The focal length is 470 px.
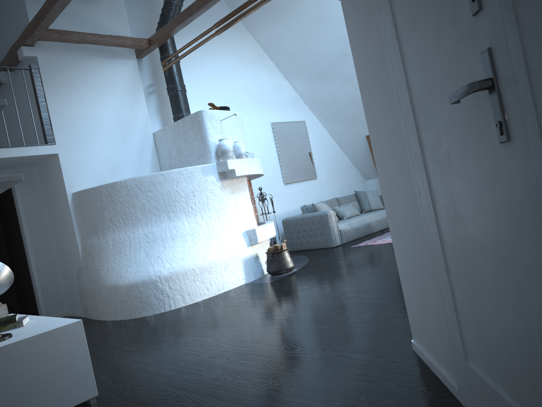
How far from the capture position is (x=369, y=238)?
791 cm

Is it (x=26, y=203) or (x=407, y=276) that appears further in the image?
(x=26, y=203)

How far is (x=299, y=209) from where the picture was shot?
9.11 m

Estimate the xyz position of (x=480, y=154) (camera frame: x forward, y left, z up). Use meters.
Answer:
(1.24, -0.55, 0.13)

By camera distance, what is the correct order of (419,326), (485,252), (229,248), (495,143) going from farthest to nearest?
(229,248), (419,326), (485,252), (495,143)

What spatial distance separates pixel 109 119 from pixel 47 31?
51.0 inches

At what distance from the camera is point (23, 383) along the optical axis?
8.45ft

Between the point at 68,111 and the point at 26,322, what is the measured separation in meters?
3.67

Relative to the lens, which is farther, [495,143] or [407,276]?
[407,276]

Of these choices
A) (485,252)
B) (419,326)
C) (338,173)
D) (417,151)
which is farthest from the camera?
(338,173)

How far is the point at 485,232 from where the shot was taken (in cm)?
132

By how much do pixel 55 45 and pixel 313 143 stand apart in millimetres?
5213

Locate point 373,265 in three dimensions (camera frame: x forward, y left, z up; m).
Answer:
(5.35, -1.17, -0.70)

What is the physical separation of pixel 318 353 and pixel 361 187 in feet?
26.5

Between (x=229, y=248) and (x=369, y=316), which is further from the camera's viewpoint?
(x=229, y=248)

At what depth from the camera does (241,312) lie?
173 inches

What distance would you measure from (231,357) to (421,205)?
1.84m

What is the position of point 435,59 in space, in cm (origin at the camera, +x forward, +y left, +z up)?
(141, -49, 43)

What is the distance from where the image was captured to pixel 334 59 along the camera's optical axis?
28.1 ft

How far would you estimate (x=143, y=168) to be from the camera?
6.70m

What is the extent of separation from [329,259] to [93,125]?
3669mm

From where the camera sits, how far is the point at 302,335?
10.8ft

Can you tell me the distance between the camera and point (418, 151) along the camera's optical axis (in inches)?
69.0
